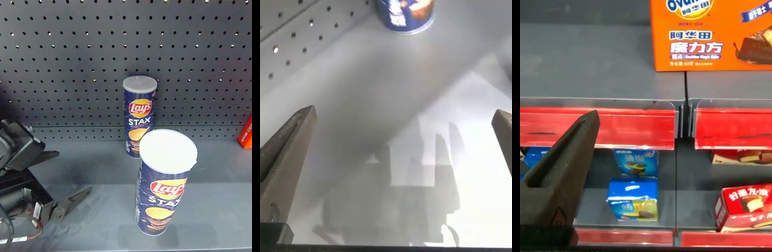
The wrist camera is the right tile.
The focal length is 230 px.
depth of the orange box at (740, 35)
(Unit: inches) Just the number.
7.7
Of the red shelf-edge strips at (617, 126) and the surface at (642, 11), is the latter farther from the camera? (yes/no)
yes
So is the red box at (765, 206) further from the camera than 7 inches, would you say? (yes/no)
yes
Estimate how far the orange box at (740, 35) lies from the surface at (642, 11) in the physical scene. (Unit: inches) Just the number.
6.5
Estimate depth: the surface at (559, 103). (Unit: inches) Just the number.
8.8
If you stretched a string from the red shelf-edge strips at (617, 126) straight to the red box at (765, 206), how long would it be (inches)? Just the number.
14.6
